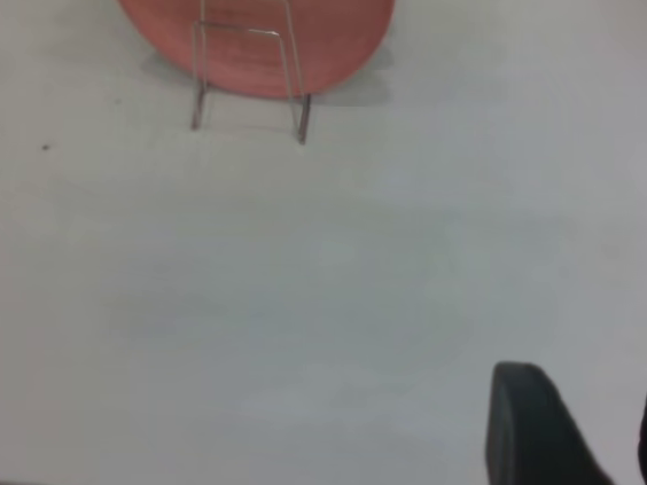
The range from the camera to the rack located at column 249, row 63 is 53.6 centimetres.
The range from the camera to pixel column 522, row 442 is 9.8 centimetres.
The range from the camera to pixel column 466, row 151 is 53.2 centimetres.
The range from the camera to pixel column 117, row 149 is 52.2 centimetres.
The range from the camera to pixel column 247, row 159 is 52.1 centimetres.
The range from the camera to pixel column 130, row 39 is 58.1 centimetres.
